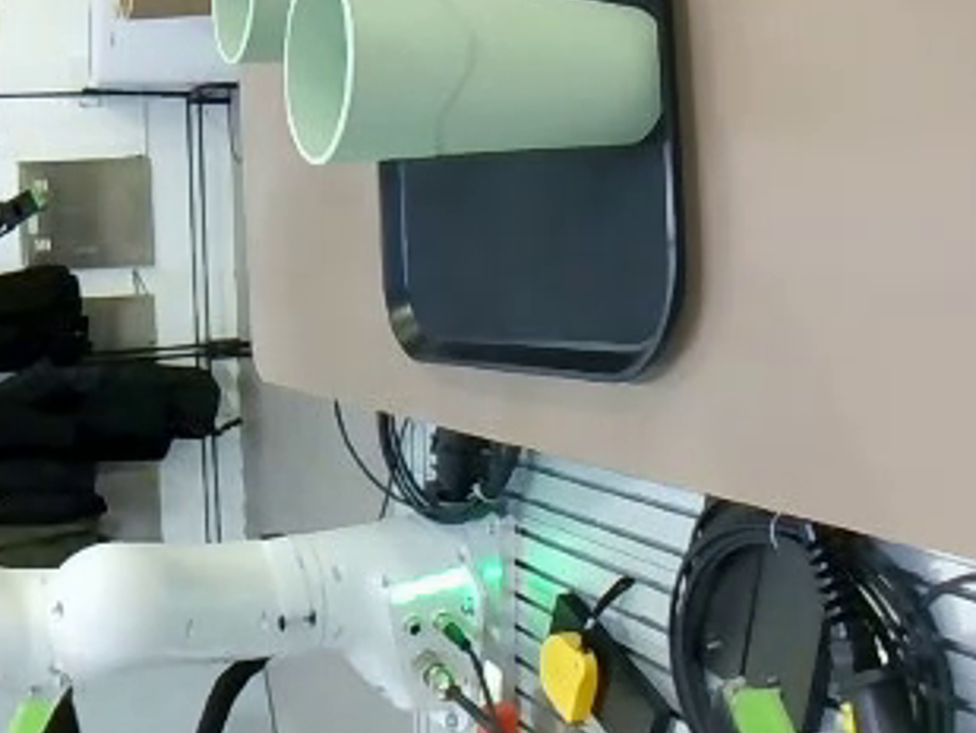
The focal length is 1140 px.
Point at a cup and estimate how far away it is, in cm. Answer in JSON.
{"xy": [409, 64], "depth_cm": 44.0}
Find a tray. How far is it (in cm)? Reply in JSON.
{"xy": [529, 257], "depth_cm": 63.4}
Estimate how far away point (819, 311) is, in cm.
42.0
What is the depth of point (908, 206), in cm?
37.1
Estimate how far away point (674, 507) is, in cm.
76.4
